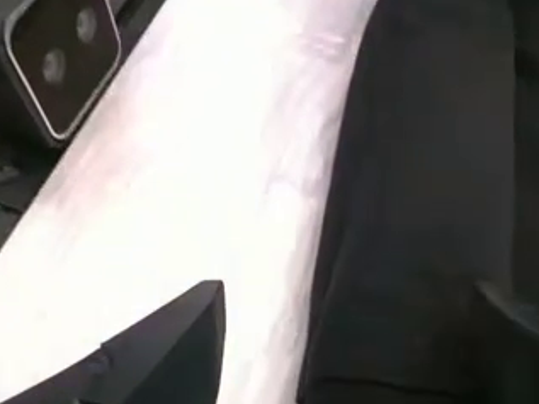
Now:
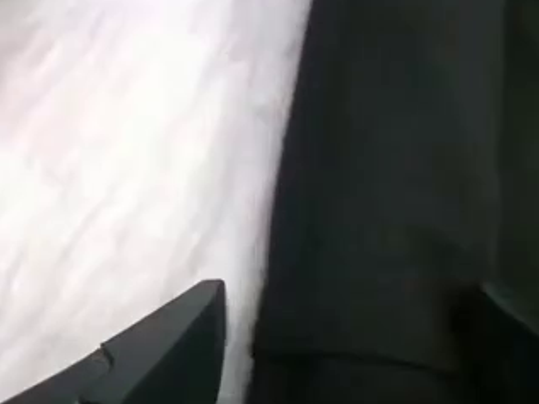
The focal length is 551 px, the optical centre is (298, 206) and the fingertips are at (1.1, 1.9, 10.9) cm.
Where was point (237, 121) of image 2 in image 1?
[294, 221]
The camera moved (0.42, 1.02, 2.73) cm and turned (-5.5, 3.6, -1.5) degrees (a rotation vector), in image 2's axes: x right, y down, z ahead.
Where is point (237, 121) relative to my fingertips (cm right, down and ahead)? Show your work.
In image 1: (294, 221)
Lens distortion: small
Without the rotation = (294, 221) rotated by (5.5, -3.6, 1.5) degrees = (260, 167)
Shift in y = 167 - 121 = 46 px
Pixels from centre = 167 - 206 = -39 px
Depth = (focal length * move down - pixels from centre * move ahead) / shift = (551 * 1.02 - (-39) * 2.73) / 46 = (562.02 - (-106.47)) / 46 = 668.49 / 46 = 14.5 cm
Right of the camera = (x - centre x) * depth / focal length = (237 - 298) * 14.5 / 551 = -1.6 cm
Down from the camera = (y - centre y) * depth / focal length = (121 - 206) * 14.5 / 551 = -2.2 cm
From the fingertips = (right, down, depth) - fingertips = (-1.6, -2.2, 14.5) - (1.1, 1.9, 10.9) = (-2.7, -4.1, 3.6) cm
If I closed now, would that point be between the fingertips? no
